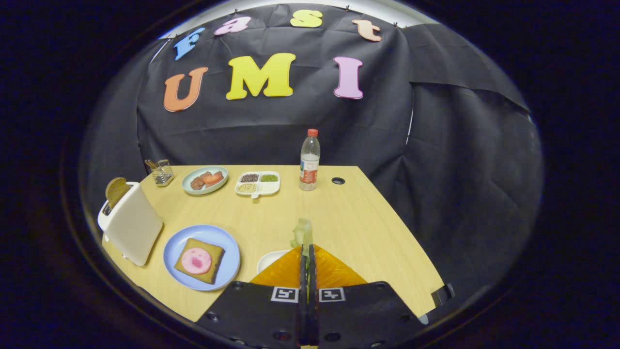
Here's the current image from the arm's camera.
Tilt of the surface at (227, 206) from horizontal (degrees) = 0
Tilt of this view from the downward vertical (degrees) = 61
